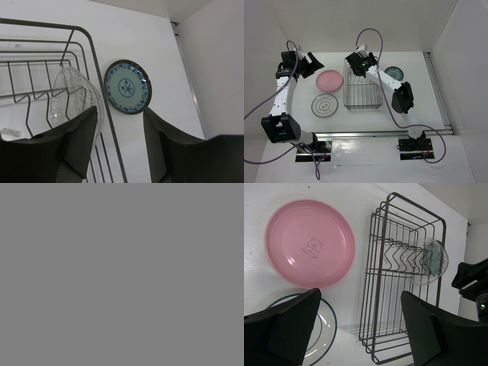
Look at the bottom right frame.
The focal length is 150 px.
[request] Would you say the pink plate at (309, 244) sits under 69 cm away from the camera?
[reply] Yes.
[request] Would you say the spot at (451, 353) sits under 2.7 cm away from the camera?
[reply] No.
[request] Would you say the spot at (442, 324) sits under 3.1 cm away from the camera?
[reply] No.
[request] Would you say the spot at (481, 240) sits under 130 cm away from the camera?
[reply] Yes.
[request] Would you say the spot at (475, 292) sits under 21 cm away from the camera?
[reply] No.
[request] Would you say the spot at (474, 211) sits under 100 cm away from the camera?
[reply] Yes.
